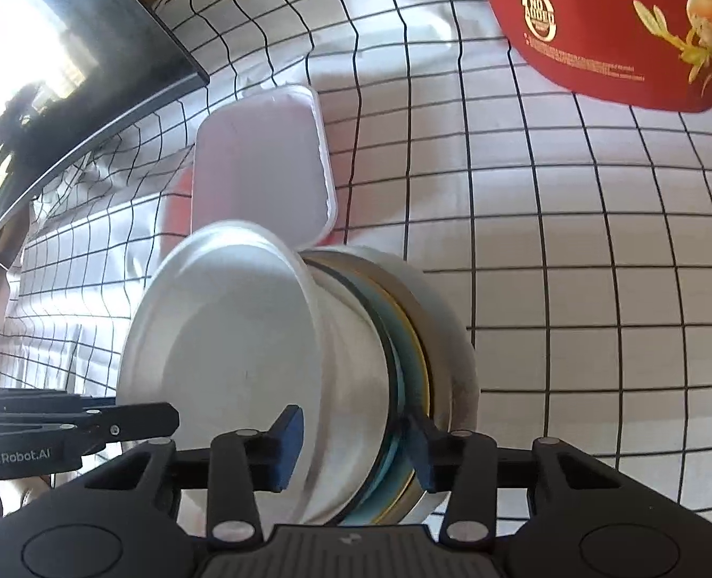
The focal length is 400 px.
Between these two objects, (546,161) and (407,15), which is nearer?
(546,161)

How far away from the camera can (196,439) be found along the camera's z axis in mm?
175

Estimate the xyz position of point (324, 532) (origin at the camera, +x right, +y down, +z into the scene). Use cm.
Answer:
(-0.5, 3.6, 5.2)

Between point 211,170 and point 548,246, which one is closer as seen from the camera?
point 548,246

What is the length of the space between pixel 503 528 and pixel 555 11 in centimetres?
33.3

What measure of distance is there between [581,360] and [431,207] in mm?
149

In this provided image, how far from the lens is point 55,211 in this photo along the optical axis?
0.52m

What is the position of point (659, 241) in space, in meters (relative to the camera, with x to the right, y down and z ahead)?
(0.203, -0.036, 0.209)

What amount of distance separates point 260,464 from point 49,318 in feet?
1.85

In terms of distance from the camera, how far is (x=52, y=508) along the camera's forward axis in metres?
0.05

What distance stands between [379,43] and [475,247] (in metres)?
0.21

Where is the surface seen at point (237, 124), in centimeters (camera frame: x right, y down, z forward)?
(-10.7, -15.2, 33.2)

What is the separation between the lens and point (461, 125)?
0.970 ft

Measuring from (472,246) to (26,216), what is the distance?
0.90 metres

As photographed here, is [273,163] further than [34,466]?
Yes

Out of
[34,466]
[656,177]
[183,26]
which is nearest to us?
[34,466]

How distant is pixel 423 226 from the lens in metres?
0.28

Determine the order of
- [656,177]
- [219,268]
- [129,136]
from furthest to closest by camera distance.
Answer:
[129,136] > [656,177] > [219,268]

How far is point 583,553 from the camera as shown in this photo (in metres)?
0.04

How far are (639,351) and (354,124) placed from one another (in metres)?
0.29

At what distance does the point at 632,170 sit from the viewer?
0.753ft

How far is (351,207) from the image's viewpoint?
0.31 m

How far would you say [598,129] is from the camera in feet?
0.82
